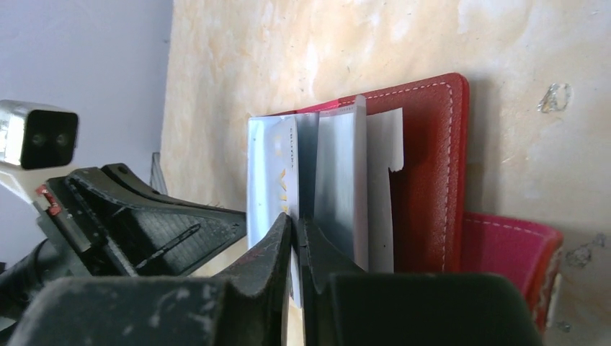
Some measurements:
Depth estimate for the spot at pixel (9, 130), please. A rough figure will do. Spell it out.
twenty centimetres
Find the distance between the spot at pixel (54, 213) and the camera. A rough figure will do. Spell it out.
nineteen centimetres
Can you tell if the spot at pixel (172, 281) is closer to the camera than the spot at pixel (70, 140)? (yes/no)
yes
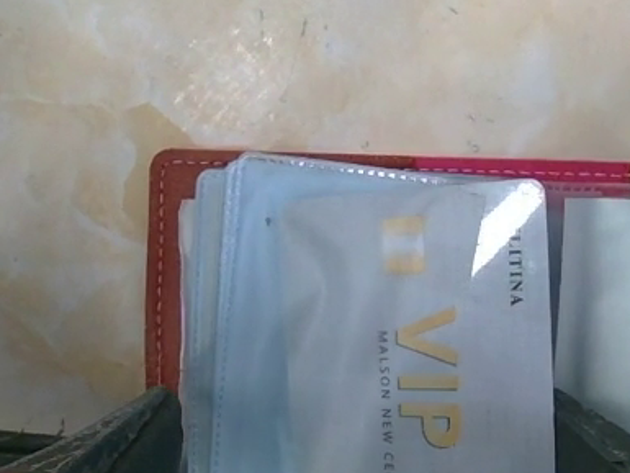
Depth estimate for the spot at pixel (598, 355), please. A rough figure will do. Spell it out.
thirteen centimetres
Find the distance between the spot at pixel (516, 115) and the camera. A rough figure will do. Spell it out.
fifteen centimetres
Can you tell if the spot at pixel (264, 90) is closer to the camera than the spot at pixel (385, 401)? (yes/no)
no
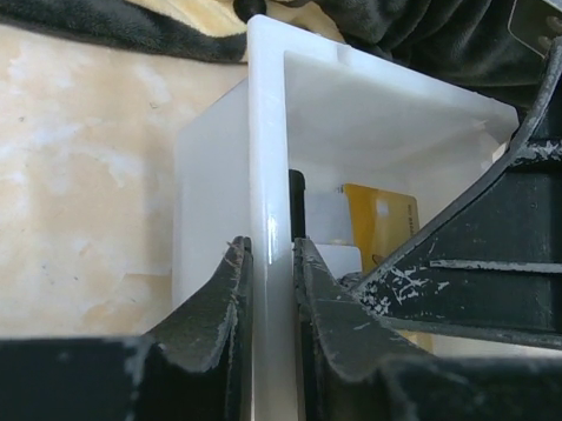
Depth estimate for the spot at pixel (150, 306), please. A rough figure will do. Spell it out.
nineteen centimetres
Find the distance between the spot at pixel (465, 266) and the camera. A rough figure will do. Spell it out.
seventeen centimetres
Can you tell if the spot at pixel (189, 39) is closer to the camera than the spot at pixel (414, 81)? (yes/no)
no
